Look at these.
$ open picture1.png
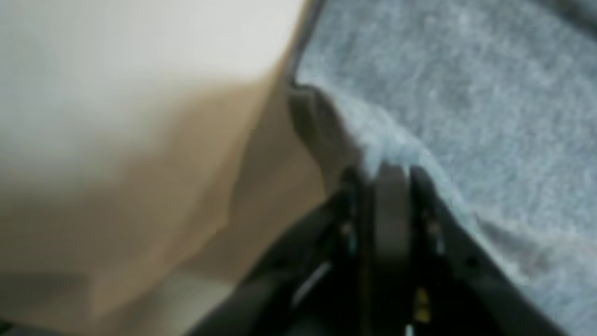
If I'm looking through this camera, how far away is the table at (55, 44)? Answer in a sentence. Looking through the camera, the table at (55, 44) is about 16.6 cm away.
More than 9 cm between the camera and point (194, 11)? yep
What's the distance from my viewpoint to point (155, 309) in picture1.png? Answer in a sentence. The estimated depth of point (155, 309) in picture1.png from the camera is 15.7 cm.
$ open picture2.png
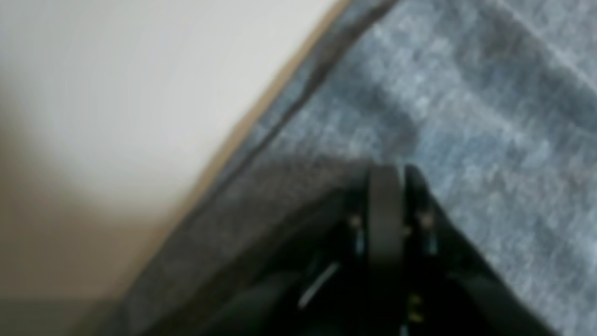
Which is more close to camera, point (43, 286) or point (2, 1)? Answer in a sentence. The nearer to the camera, of point (43, 286) and point (2, 1), is point (43, 286).
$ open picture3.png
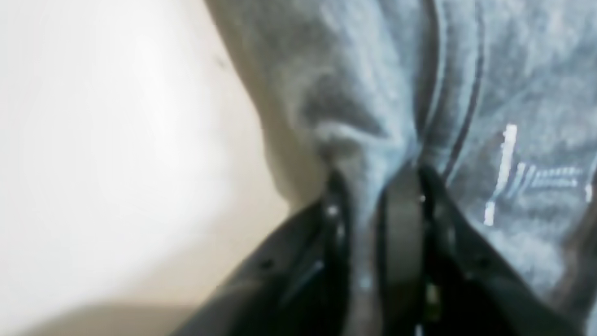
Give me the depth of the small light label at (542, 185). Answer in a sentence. The camera is separated from the small light label at (542, 185) by 11.5 cm.
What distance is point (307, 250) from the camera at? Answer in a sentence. Seen from the camera, point (307, 250) lies at a depth of 8.8 cm.
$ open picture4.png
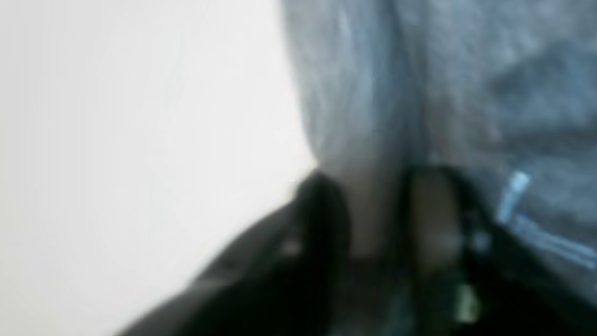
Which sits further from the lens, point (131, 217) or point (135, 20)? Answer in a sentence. For point (135, 20) versus point (131, 217), the deeper object is point (131, 217).
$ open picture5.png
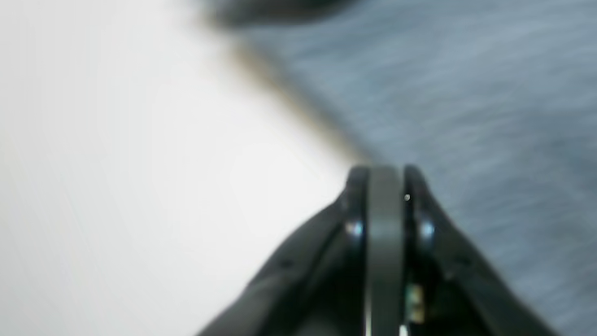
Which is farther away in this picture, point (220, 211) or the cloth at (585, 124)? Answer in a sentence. Of point (220, 211) and the cloth at (585, 124), the more remote from the camera is point (220, 211).
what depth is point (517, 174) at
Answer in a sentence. Point (517, 174) appears at a camera distance of 16.4 cm.
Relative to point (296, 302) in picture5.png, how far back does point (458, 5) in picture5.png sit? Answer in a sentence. The additional distance from the camera to point (458, 5) in picture5.png, beyond point (296, 302) in picture5.png, is 10.2 cm.
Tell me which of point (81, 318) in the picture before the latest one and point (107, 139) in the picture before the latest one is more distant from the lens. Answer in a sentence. As for point (81, 318) in the picture before the latest one and point (107, 139) in the picture before the latest one, the farther away is point (81, 318) in the picture before the latest one.
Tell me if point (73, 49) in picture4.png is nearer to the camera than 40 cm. yep
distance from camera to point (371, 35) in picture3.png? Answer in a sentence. The image puts point (371, 35) in picture3.png at a depth of 10.2 cm.
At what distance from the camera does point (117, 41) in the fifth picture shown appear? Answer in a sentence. The camera sees point (117, 41) in the fifth picture shown at a depth of 22.9 cm.
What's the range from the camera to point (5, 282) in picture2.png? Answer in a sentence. The estimated depth of point (5, 282) in picture2.png from the camera is 11.5 cm.
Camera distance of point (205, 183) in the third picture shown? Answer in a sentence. The range from the camera to point (205, 183) in the third picture shown is 11.3 cm.
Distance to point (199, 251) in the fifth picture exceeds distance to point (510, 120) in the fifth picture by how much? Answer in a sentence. The depth of point (199, 251) in the fifth picture exceeds that of point (510, 120) in the fifth picture by 4.4 cm.
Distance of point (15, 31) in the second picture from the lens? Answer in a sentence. The camera sees point (15, 31) in the second picture at a depth of 13.6 cm.
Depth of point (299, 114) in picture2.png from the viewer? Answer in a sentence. From the lens, point (299, 114) in picture2.png is about 12.3 cm away.
